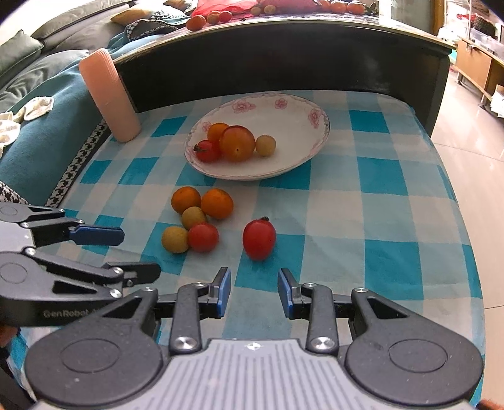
- Seen from the camera, does reaching the pink cylinder at 100,76 from its right put the hand between the red cherry tomato at 207,151 and the pink cylinder at 100,76?
- Yes.
- If a pointer moved straight across the picture from right to left, would it pass the pink cylinder at 100,76 before the tan fruit at 193,215?
- No.
